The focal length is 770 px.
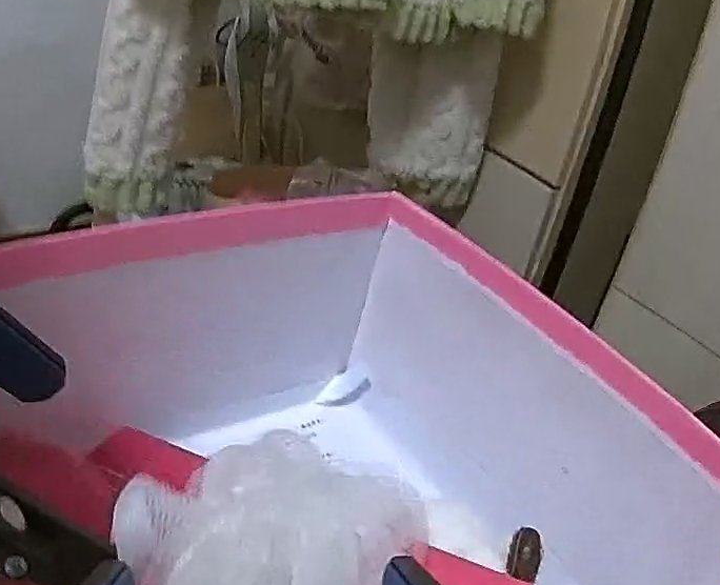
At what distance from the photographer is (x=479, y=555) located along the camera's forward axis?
30.2cm

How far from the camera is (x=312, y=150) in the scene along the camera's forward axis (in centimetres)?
141.9

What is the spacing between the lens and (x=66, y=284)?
24.9cm

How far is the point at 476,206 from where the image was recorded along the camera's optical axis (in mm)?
1249

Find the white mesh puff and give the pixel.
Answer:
(260, 575)

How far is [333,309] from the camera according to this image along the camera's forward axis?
34.3 cm

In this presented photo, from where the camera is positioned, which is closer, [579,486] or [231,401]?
[579,486]

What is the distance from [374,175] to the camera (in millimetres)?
1107

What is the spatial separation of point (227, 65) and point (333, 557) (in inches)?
54.72

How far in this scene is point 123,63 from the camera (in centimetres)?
88.3

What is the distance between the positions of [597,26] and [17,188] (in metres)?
1.114

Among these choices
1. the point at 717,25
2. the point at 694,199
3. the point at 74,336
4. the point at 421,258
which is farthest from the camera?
the point at 694,199

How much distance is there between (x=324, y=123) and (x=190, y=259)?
3.727 feet

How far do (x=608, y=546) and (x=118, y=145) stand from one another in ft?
2.676

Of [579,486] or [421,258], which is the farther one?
[421,258]

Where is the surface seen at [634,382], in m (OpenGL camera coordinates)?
(0.092, -0.028, -0.251)

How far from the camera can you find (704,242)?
0.867m

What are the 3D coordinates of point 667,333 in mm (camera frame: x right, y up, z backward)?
(383, -40, -923)
